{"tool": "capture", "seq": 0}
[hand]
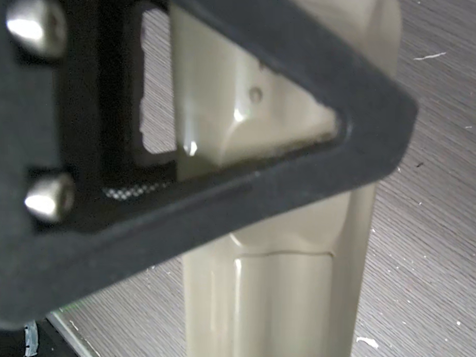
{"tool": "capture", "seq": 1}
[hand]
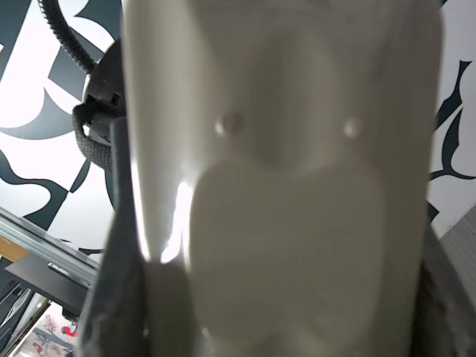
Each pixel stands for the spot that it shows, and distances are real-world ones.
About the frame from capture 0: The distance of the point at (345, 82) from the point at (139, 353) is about 0.327 m.
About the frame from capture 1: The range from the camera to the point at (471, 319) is 0.054 m.
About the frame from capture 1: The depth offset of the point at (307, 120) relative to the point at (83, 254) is -0.773 m.
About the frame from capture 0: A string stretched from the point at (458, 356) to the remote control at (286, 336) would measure 0.218 m.
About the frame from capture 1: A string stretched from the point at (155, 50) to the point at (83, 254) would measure 0.861 m.
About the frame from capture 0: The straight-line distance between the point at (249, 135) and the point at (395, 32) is 0.038 m.
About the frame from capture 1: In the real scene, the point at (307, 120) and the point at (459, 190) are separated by 0.758 m, point to point.
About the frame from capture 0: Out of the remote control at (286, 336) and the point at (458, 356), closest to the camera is the remote control at (286, 336).
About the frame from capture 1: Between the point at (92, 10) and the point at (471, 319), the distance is 0.731 m.
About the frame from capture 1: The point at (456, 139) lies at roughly 0.643 m from the camera.
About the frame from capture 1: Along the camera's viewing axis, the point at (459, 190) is 0.670 m out.
